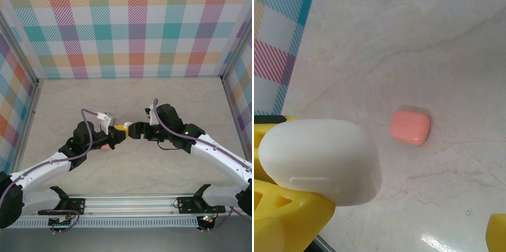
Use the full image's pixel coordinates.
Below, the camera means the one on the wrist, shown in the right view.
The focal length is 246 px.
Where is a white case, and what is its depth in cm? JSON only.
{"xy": [321, 161], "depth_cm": 8.4}
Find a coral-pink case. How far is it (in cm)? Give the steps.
Position in the image: (409, 125)
Endpoints: (406, 143), (414, 110)
Span in pixels = sqrt((414 - 406)^2 + (143 - 110)^2) = 34 px
True span ≈ 4.5 cm
Depth = focal length * true span / span in pixels = 246 * 4.5 / 34 = 32.6 cm
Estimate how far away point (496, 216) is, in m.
0.087
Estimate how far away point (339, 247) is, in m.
0.412
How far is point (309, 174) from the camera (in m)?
0.088
